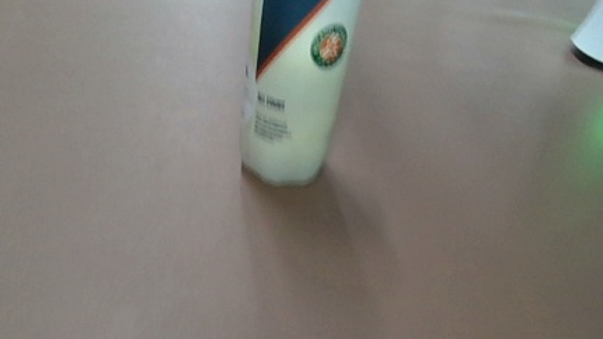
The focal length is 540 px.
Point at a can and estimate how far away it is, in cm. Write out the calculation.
Pixel: (310, 21)
Opposite edges: (253, 30), (350, 39)
Size in the image = sqrt((350 - 253)^2 + (39 - 30)^2) = 97 px
Physical size ≈ 6.5 cm
Depth = focal length * physical size / size in the image = 540 * 6.5 / 97 = 36.2 cm
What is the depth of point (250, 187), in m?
0.424
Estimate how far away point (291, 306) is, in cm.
33.7
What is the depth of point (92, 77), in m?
0.524
